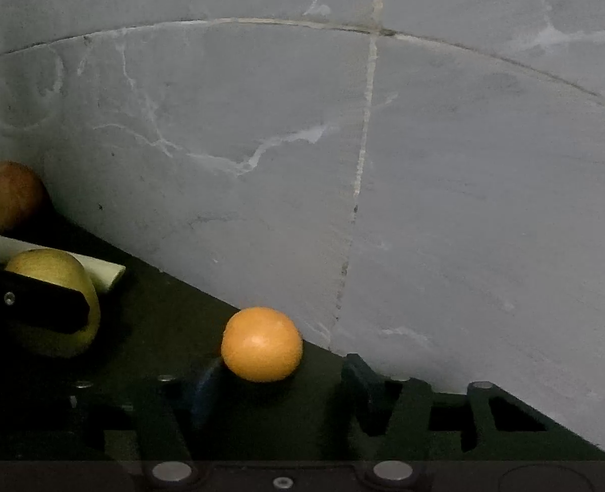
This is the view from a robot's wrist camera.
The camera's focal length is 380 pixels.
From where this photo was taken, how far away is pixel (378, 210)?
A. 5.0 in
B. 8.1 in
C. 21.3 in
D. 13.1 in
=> A
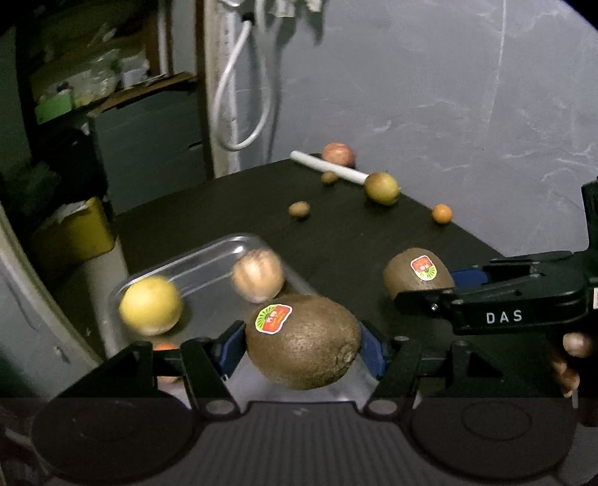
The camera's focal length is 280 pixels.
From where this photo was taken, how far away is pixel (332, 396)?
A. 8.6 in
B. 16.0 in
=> A
